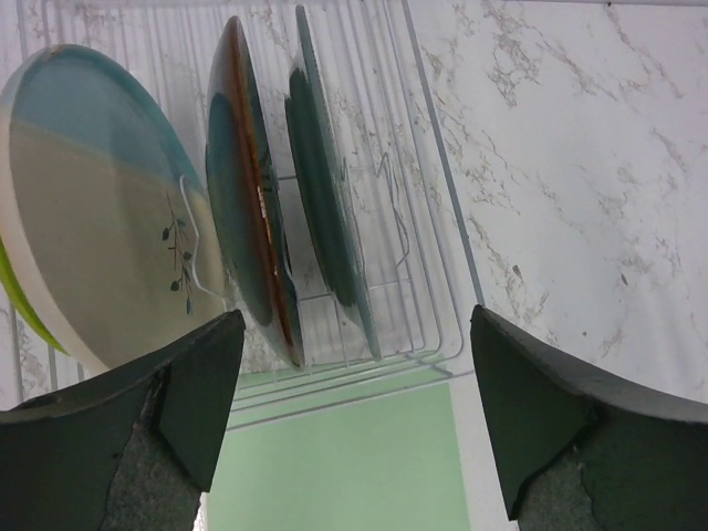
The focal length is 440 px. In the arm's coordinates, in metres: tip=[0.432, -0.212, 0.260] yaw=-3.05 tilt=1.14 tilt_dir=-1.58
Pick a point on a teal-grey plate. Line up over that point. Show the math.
Teal-grey plate: pixel (326, 188)
Where the gripper would land: (299, 356)
Offset right in the image ~ -0.006 m, after correcting for the viewing angle (in raw pixels, the point is right of the landing spot)
Offset up in the image ~ 0.063 m
Image right, in the arm's axes = (cos(yaw), sin(yaw)) = (cos(-3.05), sin(-3.05)) = (-0.996, -0.091)
Image up, in the arm's axes = (-sin(yaw), cos(yaw)) = (0.091, -0.996)
Move = offset right * image right + offset up * image up = -0.006 * (-0.996, -0.091) + 0.063 * (0.091, -0.996) = (0.012, -0.062) m
New position = tip + move = (0.432, -0.212) + (0.012, -0.062) = (0.444, -0.274) m
Length of the move = sqrt(0.012**2 + (-0.062)**2) = 0.063 m
Lined up already (within 0.02 m)? 0.063 >= 0.02, so no
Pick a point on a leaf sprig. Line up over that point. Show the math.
Leaf sprig: pixel (174, 233)
Where the gripper would land: (299, 356)
Offset right in the image ~ -0.099 m
Offset up in the image ~ 0.083 m
Image right, in the arm's axes = (cos(yaw), sin(yaw)) = (cos(-3.05), sin(-3.05)) = (-0.996, -0.091)
Image up, in the arm's axes = (-sin(yaw), cos(yaw)) = (0.091, -0.996)
Move = offset right * image right + offset up * image up = -0.099 * (-0.996, -0.091) + 0.083 * (0.091, -0.996) = (0.106, -0.074) m
New position = tip + move = (0.432, -0.212) + (0.106, -0.074) = (0.538, -0.286) m
Length of the move = sqrt(0.106**2 + (-0.074)**2) = 0.129 m
Lined up already (within 0.02 m)? 0.129 >= 0.02, so no
